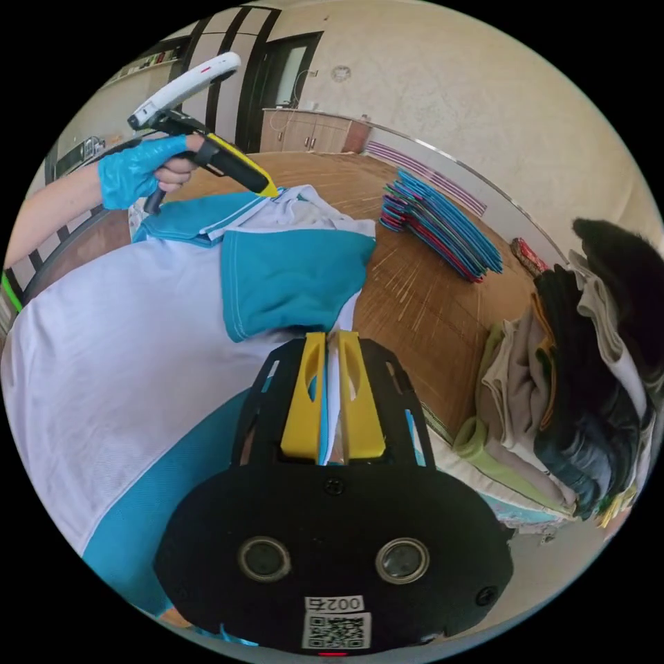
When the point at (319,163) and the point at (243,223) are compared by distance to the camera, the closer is the point at (243,223).
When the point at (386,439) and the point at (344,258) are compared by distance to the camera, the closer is the point at (386,439).
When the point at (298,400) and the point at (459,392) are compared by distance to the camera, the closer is the point at (298,400).
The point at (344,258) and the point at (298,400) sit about 11.4 in from each other.
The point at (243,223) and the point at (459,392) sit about 20.7 in from each other.
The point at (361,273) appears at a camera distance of 12.6 in.
